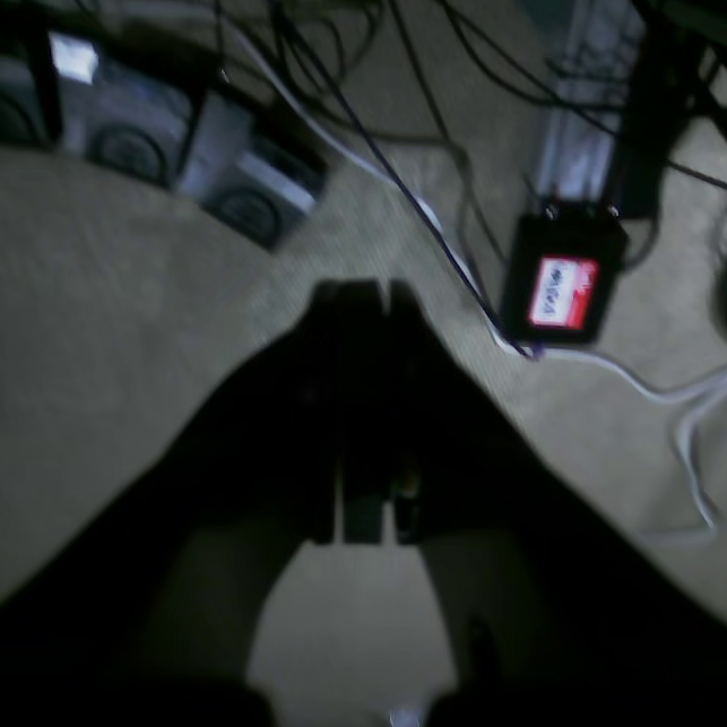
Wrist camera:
Q1. Say the depth of the red-and-white label @ x=562, y=291. Give it in millimetres. A rough figure will do.
A1. 545

Q2. gripper aperture needed for the red-and-white label @ x=562, y=291, in millimetres? A rough figure will do.
A2. 50

